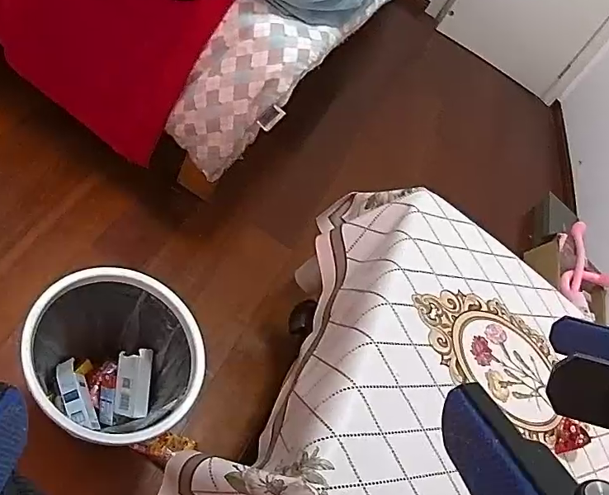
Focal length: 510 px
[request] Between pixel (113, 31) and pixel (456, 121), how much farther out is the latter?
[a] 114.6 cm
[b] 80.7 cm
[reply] a
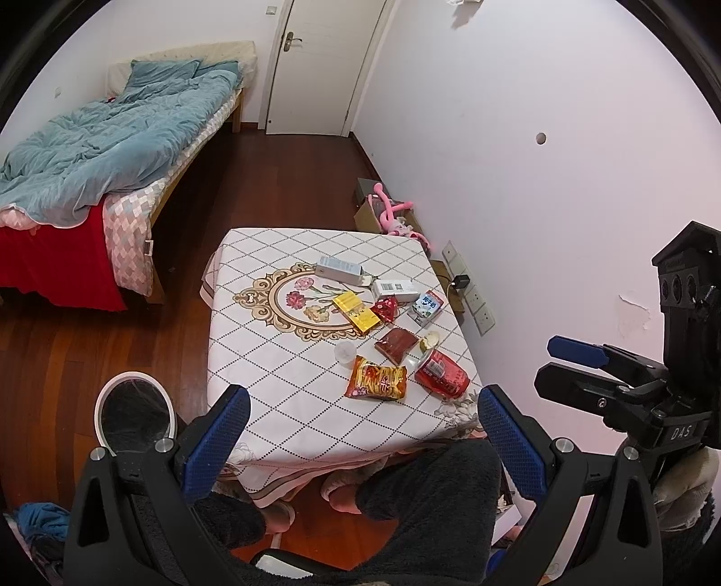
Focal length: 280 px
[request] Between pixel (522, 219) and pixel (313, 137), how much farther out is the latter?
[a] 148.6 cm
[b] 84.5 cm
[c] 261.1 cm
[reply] a
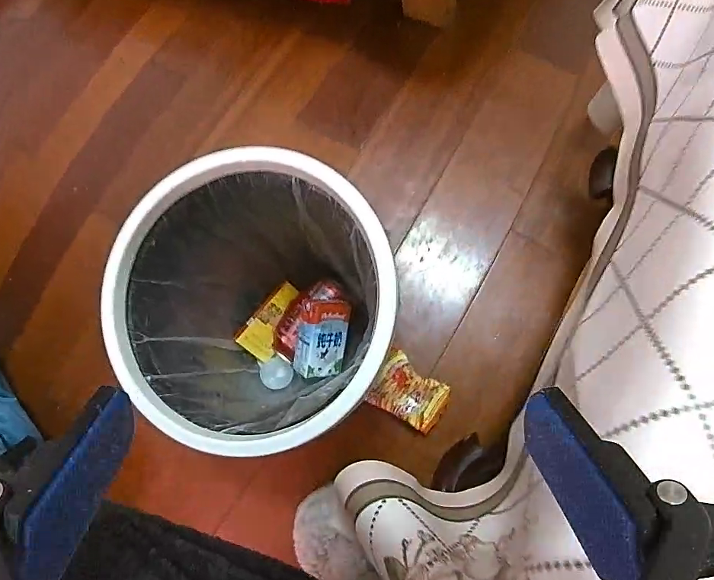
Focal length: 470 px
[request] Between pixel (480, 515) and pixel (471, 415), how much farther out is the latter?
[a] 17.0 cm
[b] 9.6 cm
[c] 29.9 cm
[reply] c
